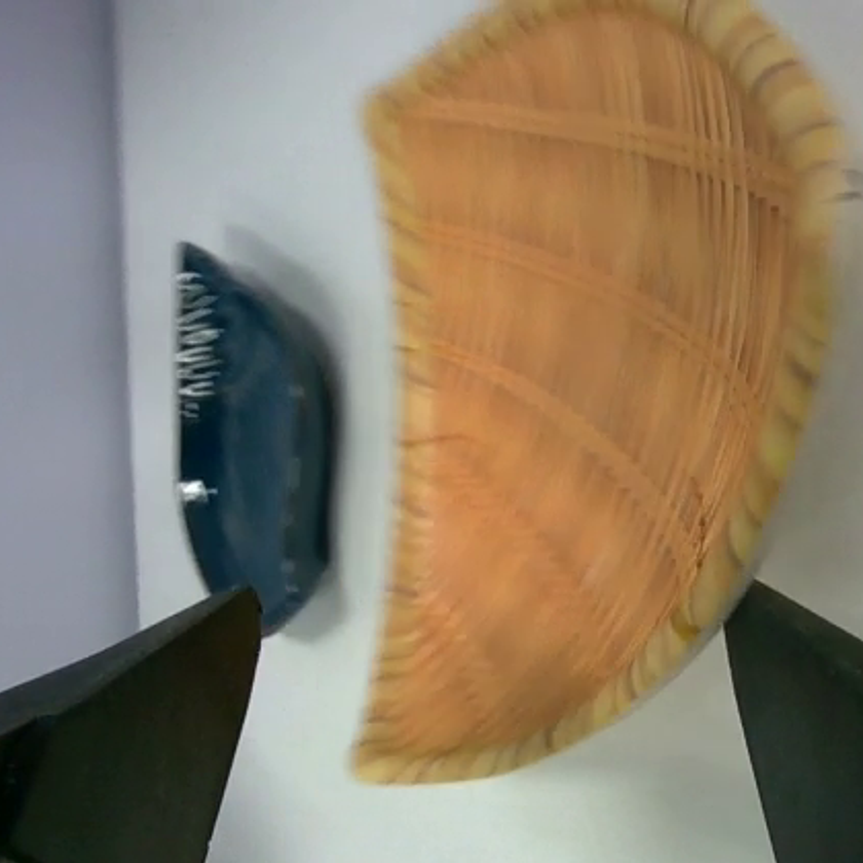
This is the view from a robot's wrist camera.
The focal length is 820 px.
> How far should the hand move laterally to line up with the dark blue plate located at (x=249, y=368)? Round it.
12 cm left
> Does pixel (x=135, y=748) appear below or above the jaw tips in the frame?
below
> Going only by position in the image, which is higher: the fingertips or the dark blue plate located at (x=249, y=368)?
the dark blue plate located at (x=249, y=368)
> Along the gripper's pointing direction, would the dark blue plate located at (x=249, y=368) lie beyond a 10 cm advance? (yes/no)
yes
